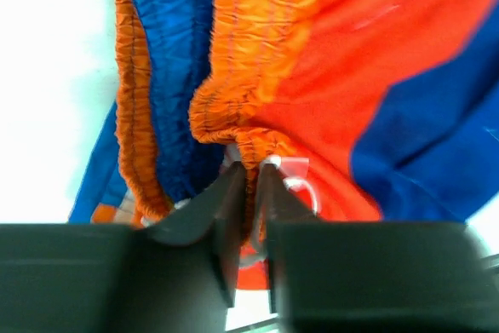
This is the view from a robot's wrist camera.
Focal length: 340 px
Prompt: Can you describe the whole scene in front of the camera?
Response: Dark gripper fingers at the bottom of the view are close to a piece of bunched fabric in orange, red and blue. The fabric has gathered, stitched edges and lies against a very bright, whitish background.

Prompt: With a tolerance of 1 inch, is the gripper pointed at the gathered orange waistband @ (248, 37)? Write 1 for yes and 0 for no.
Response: 0

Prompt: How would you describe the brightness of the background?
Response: It is very bright and looks washed out.

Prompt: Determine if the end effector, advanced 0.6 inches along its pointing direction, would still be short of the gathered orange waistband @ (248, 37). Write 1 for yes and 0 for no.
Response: 1

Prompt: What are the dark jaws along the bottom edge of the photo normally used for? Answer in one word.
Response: Gripping

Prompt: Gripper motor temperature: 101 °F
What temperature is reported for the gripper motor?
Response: 101 °F

